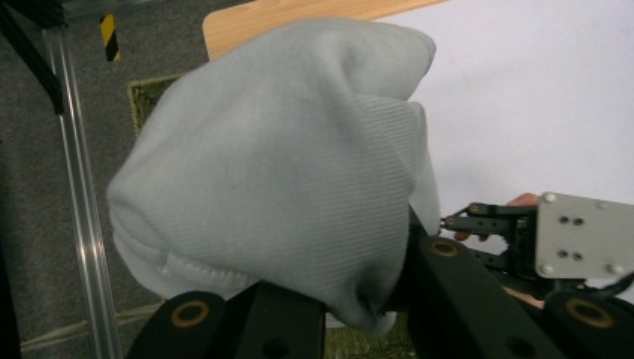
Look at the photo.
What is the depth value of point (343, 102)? ~7.1 cm.
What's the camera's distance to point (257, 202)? ~7.2 cm.
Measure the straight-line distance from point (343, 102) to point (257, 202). ~2.9 cm.
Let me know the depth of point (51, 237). ~115.5 cm.
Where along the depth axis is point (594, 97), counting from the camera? ~45.7 cm.
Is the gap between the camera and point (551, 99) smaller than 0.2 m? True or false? False.
